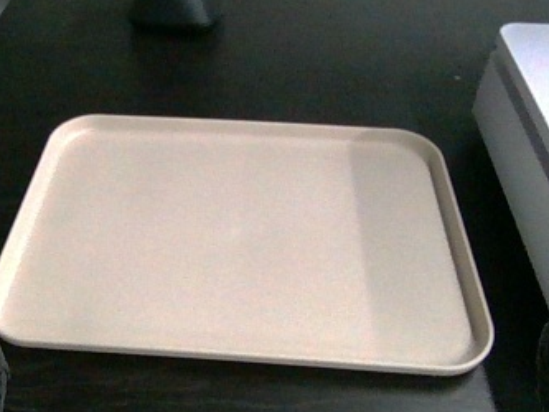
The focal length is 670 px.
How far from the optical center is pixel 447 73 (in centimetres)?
62.4

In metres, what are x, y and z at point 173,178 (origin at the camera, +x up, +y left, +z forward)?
(0.021, 0.076, 0.496)

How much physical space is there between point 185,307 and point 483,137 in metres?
0.285

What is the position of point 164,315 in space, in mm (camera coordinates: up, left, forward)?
(-67, 68, 403)

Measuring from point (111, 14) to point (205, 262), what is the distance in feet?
1.177

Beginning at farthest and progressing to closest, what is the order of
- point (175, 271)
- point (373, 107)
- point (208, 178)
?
point (373, 107)
point (208, 178)
point (175, 271)

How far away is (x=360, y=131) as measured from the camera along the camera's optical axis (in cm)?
53.3

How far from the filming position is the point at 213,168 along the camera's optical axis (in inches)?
19.94

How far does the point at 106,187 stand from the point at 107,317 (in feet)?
0.401

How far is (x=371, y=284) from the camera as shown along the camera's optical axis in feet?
1.413

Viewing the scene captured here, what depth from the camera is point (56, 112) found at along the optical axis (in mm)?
549

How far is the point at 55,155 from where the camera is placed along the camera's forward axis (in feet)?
1.644

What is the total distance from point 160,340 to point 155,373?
2.1cm

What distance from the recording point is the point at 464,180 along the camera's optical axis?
51.2 cm

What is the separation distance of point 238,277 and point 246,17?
35.3 centimetres

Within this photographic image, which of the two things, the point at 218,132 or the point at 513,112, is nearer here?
the point at 513,112

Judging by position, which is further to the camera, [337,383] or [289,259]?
[289,259]

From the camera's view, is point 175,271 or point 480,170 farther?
point 480,170

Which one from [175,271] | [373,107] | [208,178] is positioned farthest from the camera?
[373,107]

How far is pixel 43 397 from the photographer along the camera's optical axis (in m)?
0.359

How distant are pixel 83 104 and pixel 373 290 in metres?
0.298

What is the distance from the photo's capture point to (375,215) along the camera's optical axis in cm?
47.7

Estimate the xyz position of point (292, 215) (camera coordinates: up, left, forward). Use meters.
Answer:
(-0.006, -0.012, 0.474)
